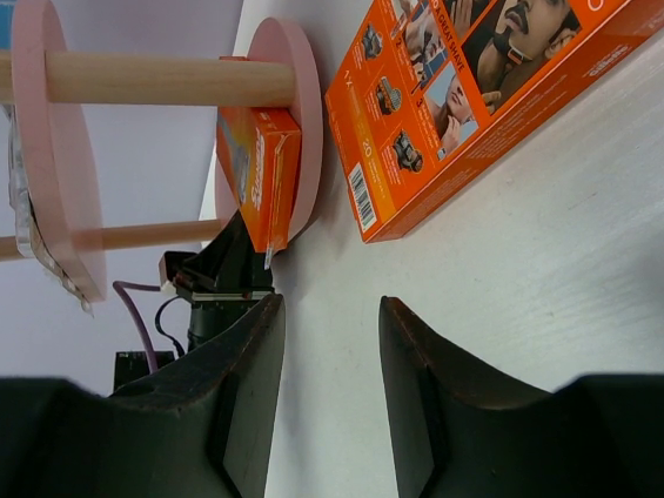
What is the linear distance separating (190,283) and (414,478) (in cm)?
39.3

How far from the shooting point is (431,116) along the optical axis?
0.185 m

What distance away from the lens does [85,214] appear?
39.4 cm

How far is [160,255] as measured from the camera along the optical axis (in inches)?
41.16

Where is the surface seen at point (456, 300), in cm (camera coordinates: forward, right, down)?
(22.3, 6.0, 2.5)

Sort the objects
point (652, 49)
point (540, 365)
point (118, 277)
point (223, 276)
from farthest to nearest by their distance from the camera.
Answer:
1. point (118, 277)
2. point (223, 276)
3. point (540, 365)
4. point (652, 49)

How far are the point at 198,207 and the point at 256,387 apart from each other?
957 millimetres

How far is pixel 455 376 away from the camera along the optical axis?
0.080 m

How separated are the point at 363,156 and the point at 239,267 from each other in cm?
22.0

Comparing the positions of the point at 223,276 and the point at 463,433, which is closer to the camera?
the point at 463,433

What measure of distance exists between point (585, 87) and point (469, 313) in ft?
0.355

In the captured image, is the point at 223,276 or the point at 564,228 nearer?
the point at 564,228

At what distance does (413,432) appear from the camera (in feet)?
0.275

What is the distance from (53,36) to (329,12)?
0.600 feet

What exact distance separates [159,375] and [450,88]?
14.3 cm

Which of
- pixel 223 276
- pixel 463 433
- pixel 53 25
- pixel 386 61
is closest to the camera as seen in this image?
pixel 463 433

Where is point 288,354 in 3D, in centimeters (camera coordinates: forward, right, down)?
(50.4, -4.7, 11.4)

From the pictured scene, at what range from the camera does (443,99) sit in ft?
0.578

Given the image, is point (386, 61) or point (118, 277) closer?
point (386, 61)

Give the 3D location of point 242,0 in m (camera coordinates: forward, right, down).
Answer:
(0.544, -0.107, -0.298)

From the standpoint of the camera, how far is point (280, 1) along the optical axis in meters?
0.415

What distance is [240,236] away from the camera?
42.1 cm

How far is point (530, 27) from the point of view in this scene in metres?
0.136
